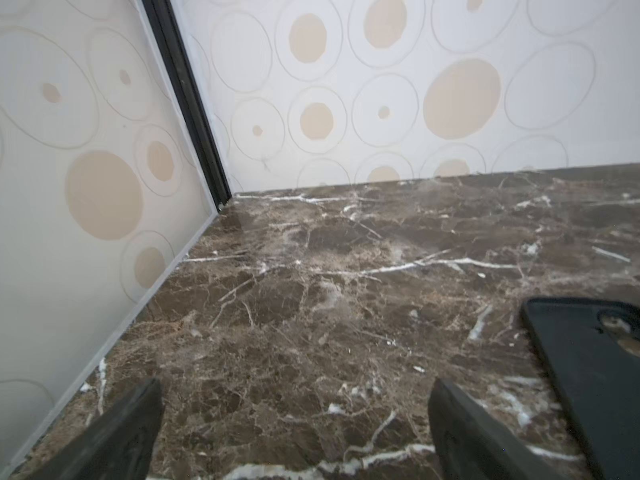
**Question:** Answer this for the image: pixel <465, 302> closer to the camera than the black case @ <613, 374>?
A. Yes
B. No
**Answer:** B

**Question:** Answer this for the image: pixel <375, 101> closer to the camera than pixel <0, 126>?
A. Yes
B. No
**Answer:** B

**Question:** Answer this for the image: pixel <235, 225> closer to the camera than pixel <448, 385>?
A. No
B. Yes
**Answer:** A

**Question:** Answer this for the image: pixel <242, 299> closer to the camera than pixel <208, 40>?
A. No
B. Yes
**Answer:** B

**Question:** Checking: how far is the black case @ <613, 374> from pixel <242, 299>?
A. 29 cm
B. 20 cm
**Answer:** A

